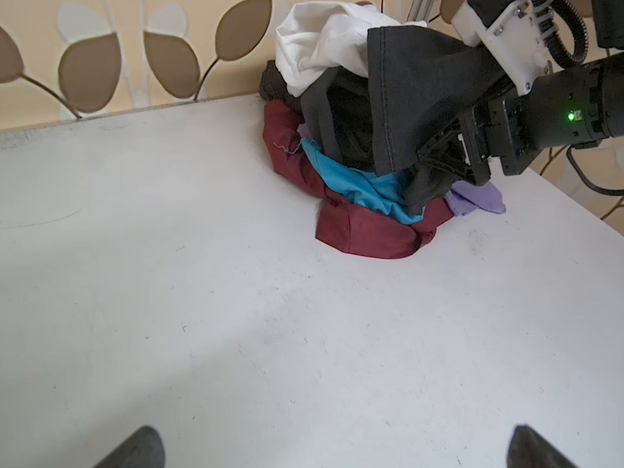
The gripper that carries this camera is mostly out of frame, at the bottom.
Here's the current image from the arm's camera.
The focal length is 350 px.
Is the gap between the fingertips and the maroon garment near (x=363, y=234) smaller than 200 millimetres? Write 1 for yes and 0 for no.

0

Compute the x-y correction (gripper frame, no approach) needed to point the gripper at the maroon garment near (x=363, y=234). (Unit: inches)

It's 1.4 inches to the right and 3.3 inches down in the gripper's frame.

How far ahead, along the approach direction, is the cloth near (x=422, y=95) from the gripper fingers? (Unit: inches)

About 11.2 inches along the axis.

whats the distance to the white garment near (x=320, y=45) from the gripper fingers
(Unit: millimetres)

About 381 millimetres straight-line.

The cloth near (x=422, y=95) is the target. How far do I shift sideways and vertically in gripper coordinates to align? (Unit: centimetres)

To center the cloth near (x=422, y=95) on the tool axis, the gripper moves 8.3 centimetres to the right and 6.1 centimetres up.

